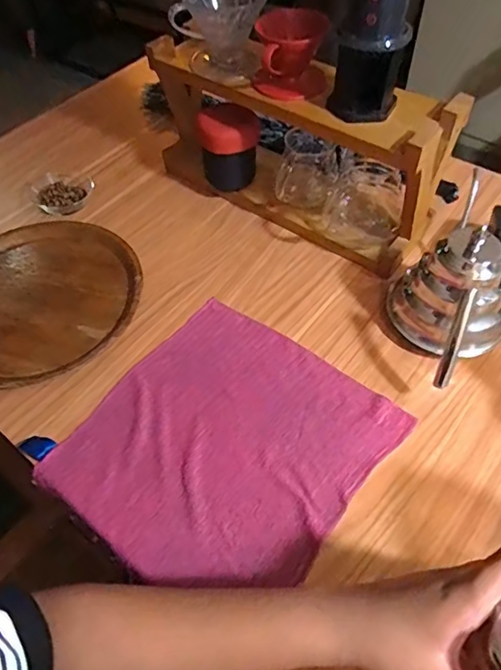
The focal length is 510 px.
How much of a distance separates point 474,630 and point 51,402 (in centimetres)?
48.8

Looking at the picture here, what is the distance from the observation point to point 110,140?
3.098ft

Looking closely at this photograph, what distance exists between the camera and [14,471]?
95.1 centimetres

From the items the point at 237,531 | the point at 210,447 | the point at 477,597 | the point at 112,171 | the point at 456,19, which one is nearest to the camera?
the point at 477,597

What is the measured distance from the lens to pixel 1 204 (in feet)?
2.746

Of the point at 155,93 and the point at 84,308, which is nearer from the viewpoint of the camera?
the point at 84,308

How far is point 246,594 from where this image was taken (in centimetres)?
40.4

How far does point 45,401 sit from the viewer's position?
0.615 m

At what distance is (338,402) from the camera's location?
605 mm

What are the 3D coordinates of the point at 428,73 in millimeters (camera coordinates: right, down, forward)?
(779, -1146, 2224)

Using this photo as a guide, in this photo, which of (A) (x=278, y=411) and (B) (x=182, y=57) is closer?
(A) (x=278, y=411)

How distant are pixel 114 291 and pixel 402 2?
491 mm

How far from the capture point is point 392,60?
55.7cm

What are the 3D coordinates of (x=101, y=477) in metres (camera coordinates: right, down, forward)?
(-0.162, 0.155, 0.552)

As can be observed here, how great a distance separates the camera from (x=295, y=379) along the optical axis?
62.4 centimetres

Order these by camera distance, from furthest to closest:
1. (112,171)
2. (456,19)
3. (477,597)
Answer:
1. (456,19)
2. (112,171)
3. (477,597)

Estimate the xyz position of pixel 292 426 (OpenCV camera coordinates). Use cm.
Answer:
(4.8, 10.4, 58.7)

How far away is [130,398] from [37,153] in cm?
59.2

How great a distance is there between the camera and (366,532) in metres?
0.519

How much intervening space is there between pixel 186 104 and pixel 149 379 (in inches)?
17.60

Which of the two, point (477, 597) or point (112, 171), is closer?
point (477, 597)

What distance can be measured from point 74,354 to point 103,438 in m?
0.129

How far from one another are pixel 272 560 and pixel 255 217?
0.496m
